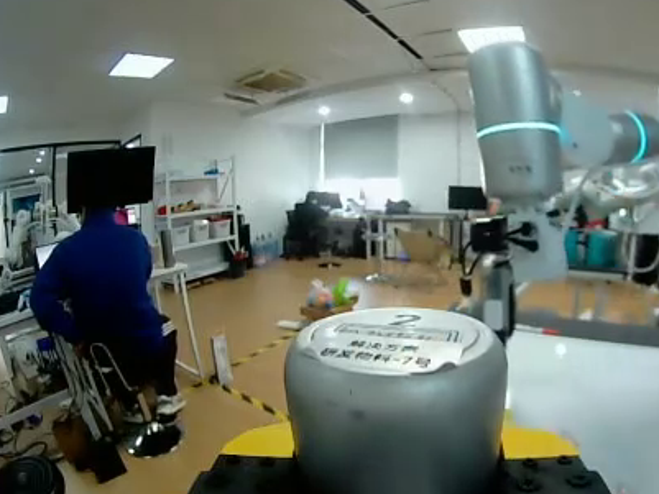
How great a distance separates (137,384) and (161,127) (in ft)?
13.400

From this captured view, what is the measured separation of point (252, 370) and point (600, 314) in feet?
6.838

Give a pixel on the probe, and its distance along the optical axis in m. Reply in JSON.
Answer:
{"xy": [395, 430], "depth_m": 0.057}

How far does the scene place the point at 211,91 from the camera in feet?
13.879

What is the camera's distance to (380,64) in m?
3.658

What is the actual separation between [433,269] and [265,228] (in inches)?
112.36

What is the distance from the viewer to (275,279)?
4562mm

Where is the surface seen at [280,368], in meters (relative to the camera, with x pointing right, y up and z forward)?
(-0.348, -0.786, 2.190)

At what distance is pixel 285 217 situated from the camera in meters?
5.954

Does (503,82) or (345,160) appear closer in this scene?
(503,82)

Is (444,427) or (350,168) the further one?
(350,168)

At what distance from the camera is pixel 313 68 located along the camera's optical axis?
3754 millimetres

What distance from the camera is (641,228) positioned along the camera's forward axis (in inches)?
117.46

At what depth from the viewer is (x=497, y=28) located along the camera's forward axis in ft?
7.816

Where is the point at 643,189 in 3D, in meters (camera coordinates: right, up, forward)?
(1.364, 0.304, 1.069)

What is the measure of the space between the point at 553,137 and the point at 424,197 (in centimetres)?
518.9

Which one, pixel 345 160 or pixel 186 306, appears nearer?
pixel 186 306

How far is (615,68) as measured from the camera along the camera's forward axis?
8.047 ft
